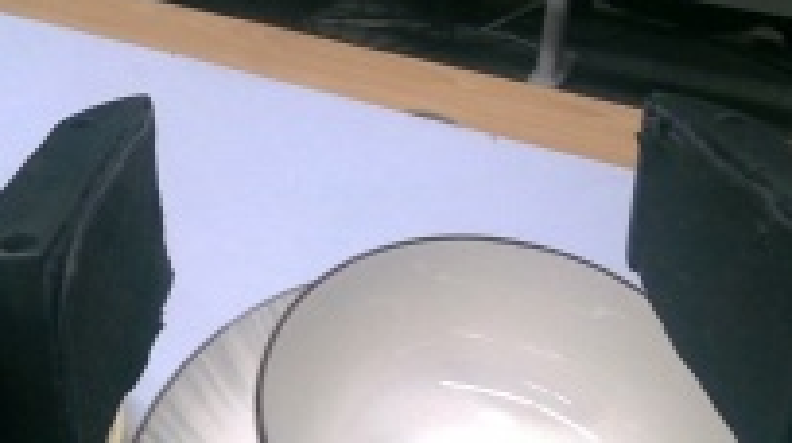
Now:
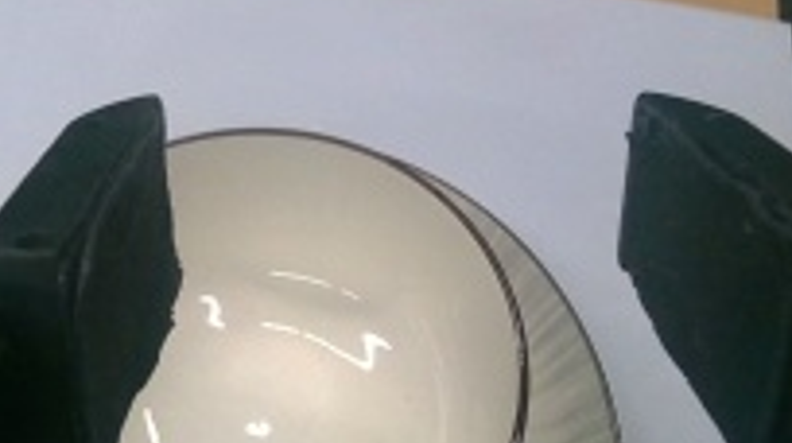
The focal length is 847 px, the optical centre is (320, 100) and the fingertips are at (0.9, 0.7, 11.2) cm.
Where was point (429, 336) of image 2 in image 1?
[638, 436]
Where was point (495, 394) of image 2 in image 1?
out of view
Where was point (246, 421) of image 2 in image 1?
out of view
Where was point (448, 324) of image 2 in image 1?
[656, 425]
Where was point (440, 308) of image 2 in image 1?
[649, 411]
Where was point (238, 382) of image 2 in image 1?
out of view
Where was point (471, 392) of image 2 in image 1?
out of view
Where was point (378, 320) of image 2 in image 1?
[588, 422]
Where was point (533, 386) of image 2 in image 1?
out of view
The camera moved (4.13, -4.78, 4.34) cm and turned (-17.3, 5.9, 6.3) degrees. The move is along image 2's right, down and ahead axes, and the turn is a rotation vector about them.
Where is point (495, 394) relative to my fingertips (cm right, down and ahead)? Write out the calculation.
Same point in image 1: out of view, so can't triangulate
Depth by eye ≈ 18.1 cm
Right of the camera = (x − centre x) × depth ÷ focal length = (495 − 320) × 18.1 ÷ 847 = 3.7 cm
Down from the camera = (y − centre y) × depth ÷ focal length = (394 − 100) × 18.1 ÷ 847 = 6.3 cm
Offset = (right, down, depth) − fingertips = (3.7, 6.3, 18.1) − (0.9, 0.7, 11.2) = (2.8, 5.6, 6.9) cm
Would closing now pinch that exact spot? no
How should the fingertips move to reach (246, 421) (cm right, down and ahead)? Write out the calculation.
Same point in image 1: out of view, so can't triangulate
Depth by eye ≈ 22.7 cm
Right of the camera = (x − centre x) × depth ÷ focal length = (246 − 320) × 22.7 ÷ 847 = -2.0 cm
Down from the camera = (y − centre y) × depth ÷ focal length = (421 − 100) × 22.7 ÷ 847 = 8.6 cm
Offset = (right, down, depth) − fingertips = (-2.0, 8.6, 22.7) − (0.9, 0.7, 11.2) = (-2.9, 7.9, 11.5) cm
Would closing now pinch that exact spot? no
